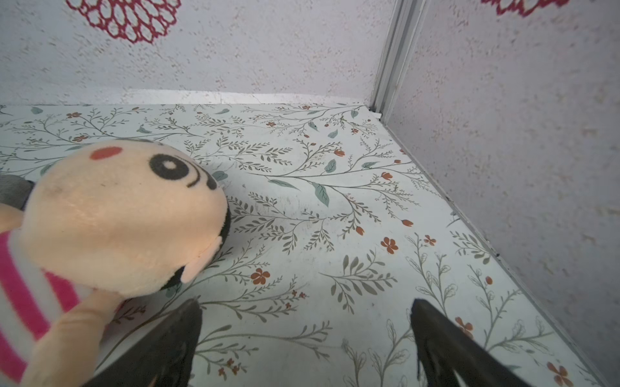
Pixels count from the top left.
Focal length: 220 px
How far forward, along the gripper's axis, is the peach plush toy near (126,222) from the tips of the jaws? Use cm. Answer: 3.6cm
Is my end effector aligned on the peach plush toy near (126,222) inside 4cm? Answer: no
